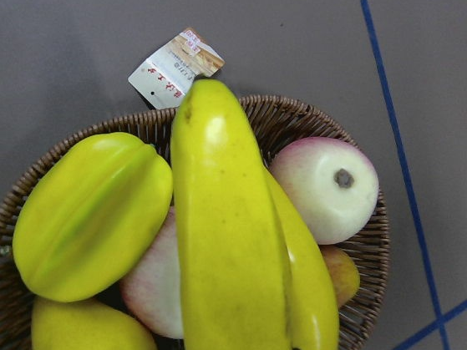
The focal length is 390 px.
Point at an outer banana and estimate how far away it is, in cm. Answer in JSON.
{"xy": [234, 261], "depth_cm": 13.6}
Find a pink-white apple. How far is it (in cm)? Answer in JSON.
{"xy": [327, 176], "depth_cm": 26.6}
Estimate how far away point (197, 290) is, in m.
0.138
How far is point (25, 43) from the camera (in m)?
0.268
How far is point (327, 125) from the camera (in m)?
0.315
